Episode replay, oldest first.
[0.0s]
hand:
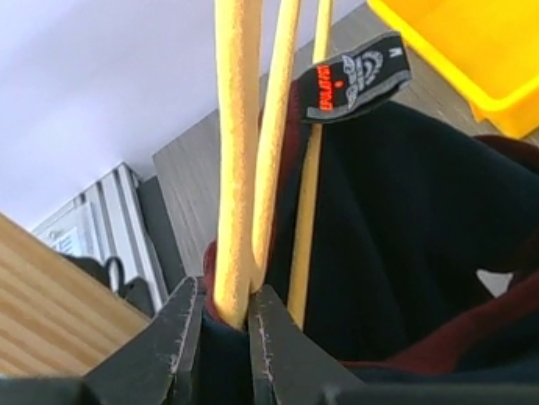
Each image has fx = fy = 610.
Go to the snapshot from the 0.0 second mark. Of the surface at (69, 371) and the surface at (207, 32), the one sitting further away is the surface at (207, 32).
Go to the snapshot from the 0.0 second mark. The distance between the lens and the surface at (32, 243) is 21.3 cm.
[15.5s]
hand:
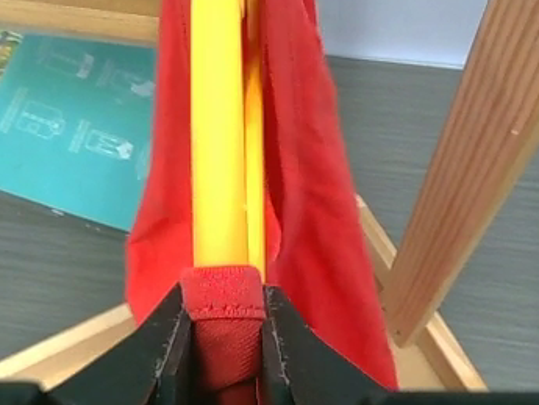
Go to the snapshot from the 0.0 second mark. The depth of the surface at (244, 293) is 12.3 cm.
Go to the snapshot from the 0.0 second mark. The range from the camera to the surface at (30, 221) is 84.0 cm.
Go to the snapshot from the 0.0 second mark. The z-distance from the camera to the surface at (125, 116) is 78.5 cm.
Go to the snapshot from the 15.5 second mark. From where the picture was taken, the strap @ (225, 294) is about 11.6 cm away.
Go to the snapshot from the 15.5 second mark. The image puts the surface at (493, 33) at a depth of 26.5 cm.
